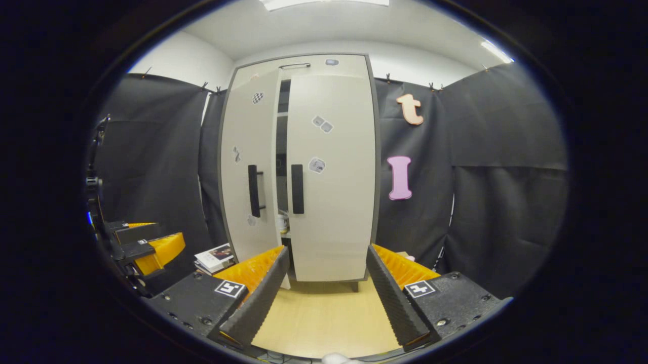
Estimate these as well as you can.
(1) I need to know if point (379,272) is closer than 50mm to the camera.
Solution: No
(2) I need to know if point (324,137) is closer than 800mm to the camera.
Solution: Yes
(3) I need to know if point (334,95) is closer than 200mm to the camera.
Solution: No
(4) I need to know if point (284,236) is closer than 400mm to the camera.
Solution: No
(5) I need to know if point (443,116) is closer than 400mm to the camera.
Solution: No
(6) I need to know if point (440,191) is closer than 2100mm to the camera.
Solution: Yes
